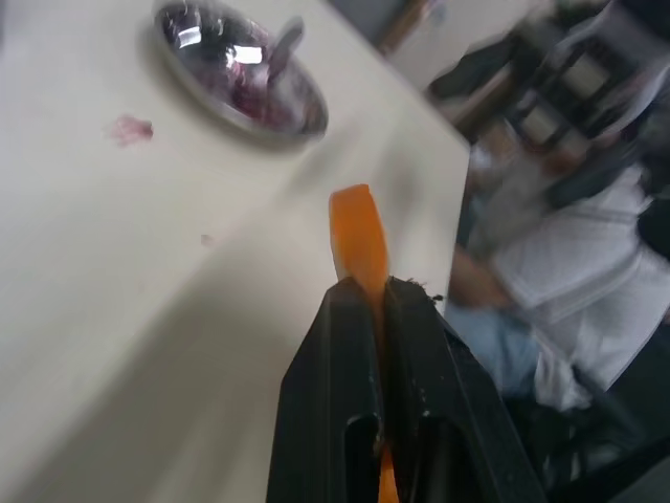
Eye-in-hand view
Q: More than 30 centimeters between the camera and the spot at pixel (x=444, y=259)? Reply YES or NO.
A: YES
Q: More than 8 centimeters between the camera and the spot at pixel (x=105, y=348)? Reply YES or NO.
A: YES
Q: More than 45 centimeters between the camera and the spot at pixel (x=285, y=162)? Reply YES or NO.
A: NO
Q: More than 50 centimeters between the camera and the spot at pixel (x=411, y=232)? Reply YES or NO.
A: NO
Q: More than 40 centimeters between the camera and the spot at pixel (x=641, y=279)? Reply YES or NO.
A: YES
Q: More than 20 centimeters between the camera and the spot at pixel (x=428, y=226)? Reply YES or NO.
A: YES
